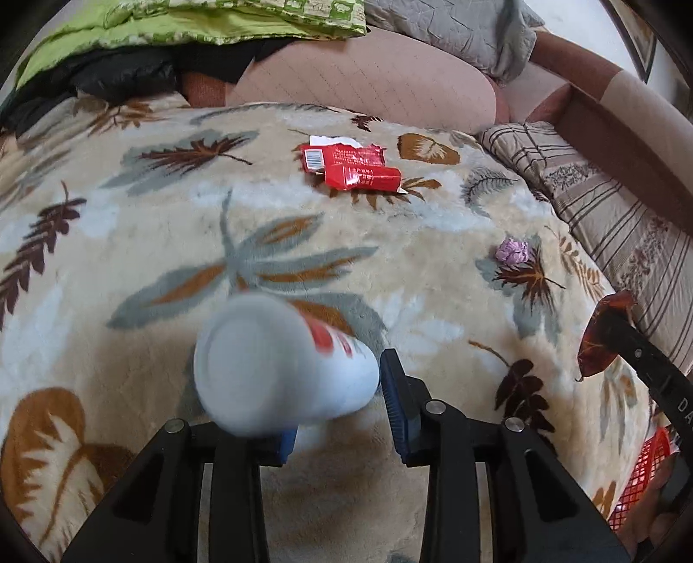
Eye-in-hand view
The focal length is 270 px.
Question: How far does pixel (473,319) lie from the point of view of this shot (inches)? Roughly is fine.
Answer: Roughly 7in

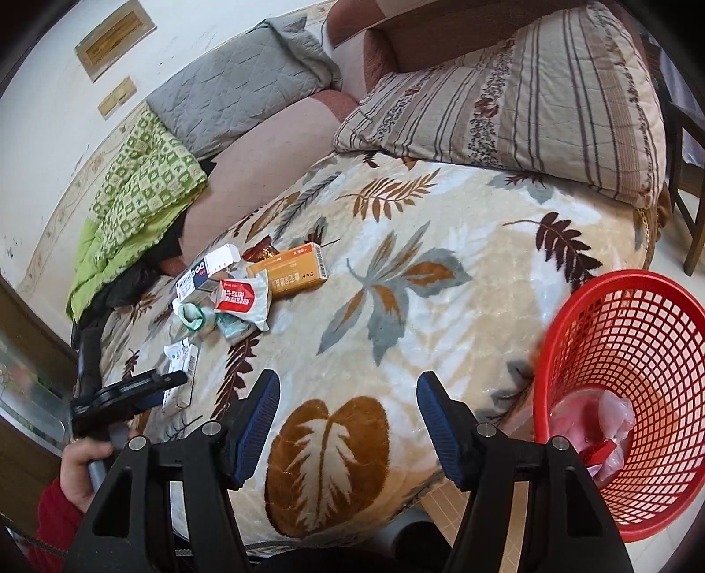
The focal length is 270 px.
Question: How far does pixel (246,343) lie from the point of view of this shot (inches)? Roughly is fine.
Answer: Roughly 13in

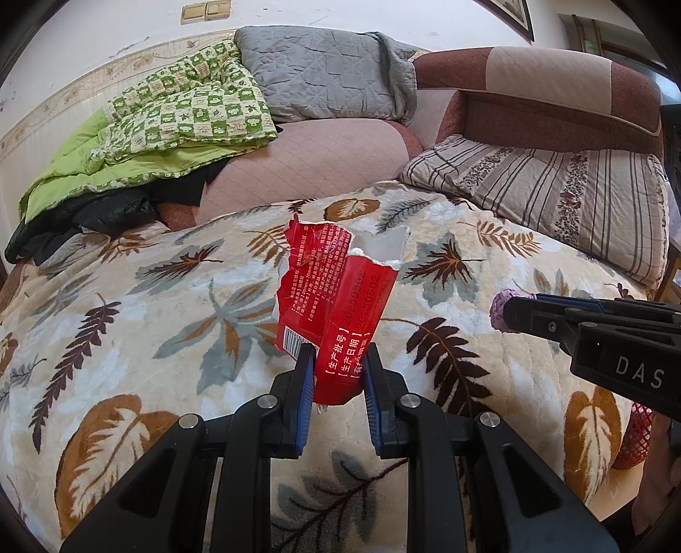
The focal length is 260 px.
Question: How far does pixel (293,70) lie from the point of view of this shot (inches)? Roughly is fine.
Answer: Roughly 22in

